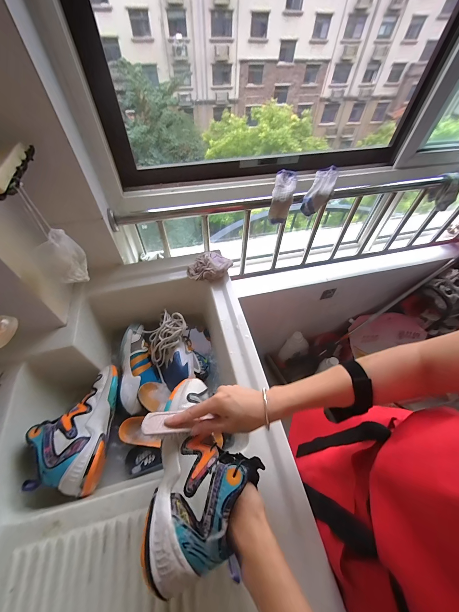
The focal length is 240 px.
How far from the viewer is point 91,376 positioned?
2.202 ft

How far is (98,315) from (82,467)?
0.36 metres

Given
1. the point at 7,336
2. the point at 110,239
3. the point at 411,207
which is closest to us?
the point at 7,336

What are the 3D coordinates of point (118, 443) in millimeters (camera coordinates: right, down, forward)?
(-259, 321, 550)

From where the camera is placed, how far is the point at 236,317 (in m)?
0.60

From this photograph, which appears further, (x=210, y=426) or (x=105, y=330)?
(x=105, y=330)

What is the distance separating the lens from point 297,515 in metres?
0.38

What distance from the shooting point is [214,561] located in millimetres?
264

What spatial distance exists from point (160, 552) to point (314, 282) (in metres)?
1.03

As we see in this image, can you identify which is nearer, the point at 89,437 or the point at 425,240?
the point at 89,437

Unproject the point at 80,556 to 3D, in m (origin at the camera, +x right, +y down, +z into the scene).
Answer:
(-0.219, 0.370, 0.347)

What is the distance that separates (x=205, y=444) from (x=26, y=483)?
35.6cm

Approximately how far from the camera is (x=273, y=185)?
0.78 m

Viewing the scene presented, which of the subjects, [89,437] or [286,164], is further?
[286,164]

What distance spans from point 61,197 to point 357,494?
882 mm

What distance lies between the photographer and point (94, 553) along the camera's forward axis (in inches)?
13.64

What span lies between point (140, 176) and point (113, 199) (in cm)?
12.2

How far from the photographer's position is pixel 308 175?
83.1 cm

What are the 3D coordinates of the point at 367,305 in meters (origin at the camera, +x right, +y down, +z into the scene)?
(0.848, -0.005, 1.441)

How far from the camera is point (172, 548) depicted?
0.27 metres

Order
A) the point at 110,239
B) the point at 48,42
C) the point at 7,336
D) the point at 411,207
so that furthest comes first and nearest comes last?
the point at 411,207 > the point at 110,239 > the point at 48,42 > the point at 7,336

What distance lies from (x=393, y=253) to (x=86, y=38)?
136.4 cm

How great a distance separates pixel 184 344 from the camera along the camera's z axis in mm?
655
